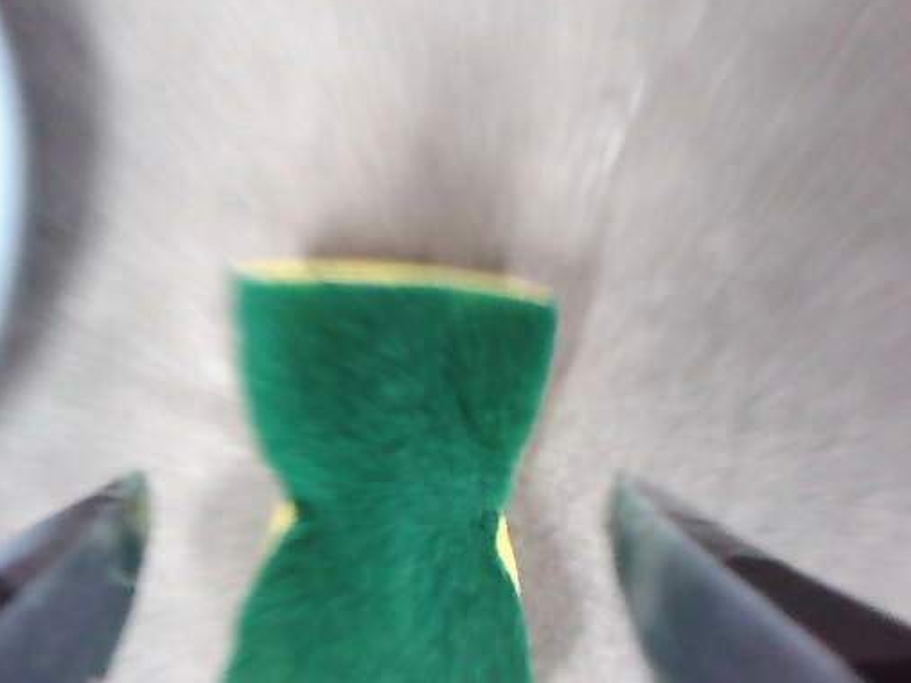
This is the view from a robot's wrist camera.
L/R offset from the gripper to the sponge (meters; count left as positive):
-0.003
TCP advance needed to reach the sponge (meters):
0.032
